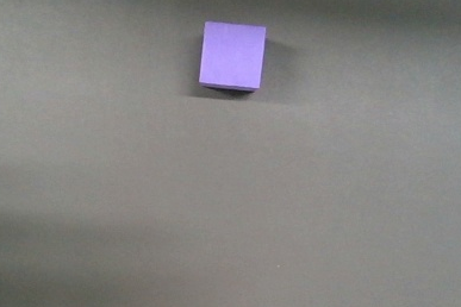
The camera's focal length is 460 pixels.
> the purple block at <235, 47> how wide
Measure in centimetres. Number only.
5.9
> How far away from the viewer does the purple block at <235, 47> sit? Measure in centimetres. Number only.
45.8
